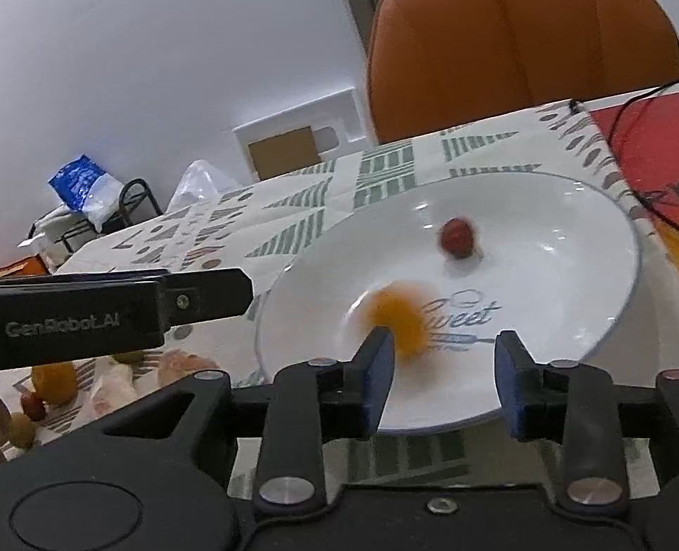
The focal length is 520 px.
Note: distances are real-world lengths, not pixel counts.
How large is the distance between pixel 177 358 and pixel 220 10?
162.3cm

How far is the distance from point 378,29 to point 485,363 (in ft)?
1.995

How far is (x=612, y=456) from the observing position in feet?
0.201

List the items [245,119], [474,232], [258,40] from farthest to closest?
[245,119], [258,40], [474,232]

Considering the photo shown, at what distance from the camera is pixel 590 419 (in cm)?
7.2

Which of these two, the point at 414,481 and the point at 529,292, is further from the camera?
the point at 529,292

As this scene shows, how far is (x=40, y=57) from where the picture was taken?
5.835ft

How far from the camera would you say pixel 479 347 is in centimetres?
25.9

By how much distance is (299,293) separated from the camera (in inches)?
12.49

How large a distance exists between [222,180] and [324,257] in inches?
61.34

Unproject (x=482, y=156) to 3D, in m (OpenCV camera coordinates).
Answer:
(0.124, -0.104, 0.437)

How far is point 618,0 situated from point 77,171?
6.461 feet

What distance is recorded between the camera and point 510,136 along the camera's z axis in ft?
1.496

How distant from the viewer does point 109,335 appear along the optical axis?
0.135 m

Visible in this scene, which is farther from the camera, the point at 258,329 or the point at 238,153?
the point at 238,153

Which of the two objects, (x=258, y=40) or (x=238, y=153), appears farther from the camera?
(x=238, y=153)

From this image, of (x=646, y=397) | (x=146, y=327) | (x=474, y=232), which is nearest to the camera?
(x=646, y=397)

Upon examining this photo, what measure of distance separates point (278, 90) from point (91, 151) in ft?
2.892

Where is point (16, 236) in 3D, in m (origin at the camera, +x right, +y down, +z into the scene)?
(-1.669, -0.139, 2.300)

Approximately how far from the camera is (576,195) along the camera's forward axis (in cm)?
27.7

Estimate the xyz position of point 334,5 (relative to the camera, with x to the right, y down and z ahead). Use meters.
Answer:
(-0.045, -0.870, 1.550)

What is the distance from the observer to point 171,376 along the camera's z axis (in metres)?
0.326

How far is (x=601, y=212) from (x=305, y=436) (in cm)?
23.9
